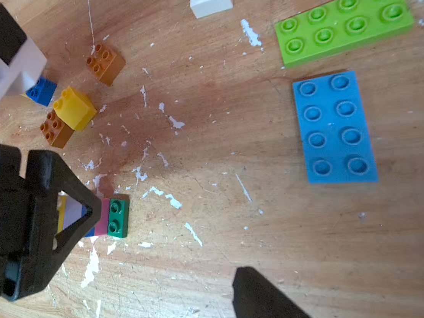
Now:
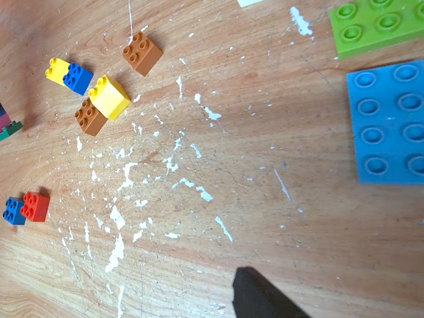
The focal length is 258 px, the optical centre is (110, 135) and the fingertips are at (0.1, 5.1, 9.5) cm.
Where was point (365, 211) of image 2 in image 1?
[315, 209]
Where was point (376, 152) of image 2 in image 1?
[321, 155]
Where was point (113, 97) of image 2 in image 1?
[79, 108]
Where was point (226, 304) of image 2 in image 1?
[201, 308]
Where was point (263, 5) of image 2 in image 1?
[216, 17]
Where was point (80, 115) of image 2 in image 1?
[46, 128]
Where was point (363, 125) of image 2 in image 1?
[309, 131]
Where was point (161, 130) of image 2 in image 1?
[128, 140]
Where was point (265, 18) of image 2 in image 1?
[219, 29]
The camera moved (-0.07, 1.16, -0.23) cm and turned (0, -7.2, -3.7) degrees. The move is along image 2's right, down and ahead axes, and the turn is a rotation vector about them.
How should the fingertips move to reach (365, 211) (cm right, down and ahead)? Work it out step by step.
Same point in image 1: (315, 209)
Lens distortion: small
Corrected for the turn = (315, 209) rotated by (0, 7.2, 3.7) degrees = (368, 234)
Parallax in y = 234 - 211 = 23 px
Pixels from centre = 234 - 135 = 99 px
Depth = (focal length × move down - pixels from centre × move ahead) / parallax = (258 × 1.16 - 99 × (-0.23)) / 23 = (299.28 - (-22.77)) / 23 = 322.05 / 23 = 14.0 cm
Right of the camera ≈ 13.9 cm
Down from the camera ≈ 3.9 cm
Offset = (right, down, depth) - fingertips = (13.9, 3.9, 14.0) - (0.1, 5.1, 9.5) = (13.8, -1.2, 4.5) cm
If I closed now, would that point be between the fingertips? no
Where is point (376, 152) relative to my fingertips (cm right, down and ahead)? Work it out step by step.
Same point in image 1: (321, 155)
Lens distortion: small
Corrected for the turn = (321, 155) rotated by (0, 7.2, 3.7) degrees = (380, 174)
Parallax in y = 174 - 152 = 22 px
Pixels from centre = 174 - 135 = 39 px
Depth = (focal length × move down - pixels from centre × move ahead) / parallax = (258 × 1.16 - 39 × (-0.23)) / 22 = (299.28 - (-8.97)) / 22 = 308.25 / 22 = 14.0 cm
Right of the camera = (x - centre x) × depth / focal length = (376 - 110) × 14.0 / 258 = 14.4 cm
Down from the camera = (y - centre y) × depth / focal length = (152 - 135) × 14.0 / 258 = 0.9 cm
Offset = (right, down, depth) - fingertips = (14.4, 0.9, 14.0) - (0.1, 5.1, 9.5) = (14.3, -4.2, 4.5) cm
If I closed now, would that point be between the fingertips? no
